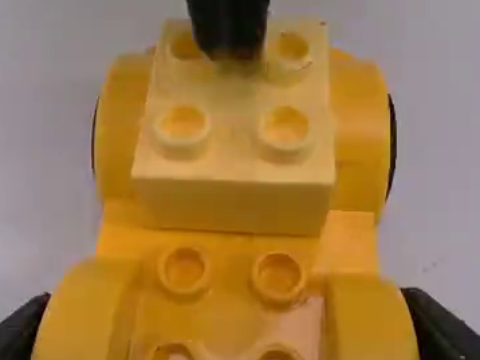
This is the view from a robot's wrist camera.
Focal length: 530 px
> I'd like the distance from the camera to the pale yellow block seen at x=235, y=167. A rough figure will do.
8 centimeters.
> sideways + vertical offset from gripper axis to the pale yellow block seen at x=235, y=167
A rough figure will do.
Right 0 centimeters / up 3 centimeters.
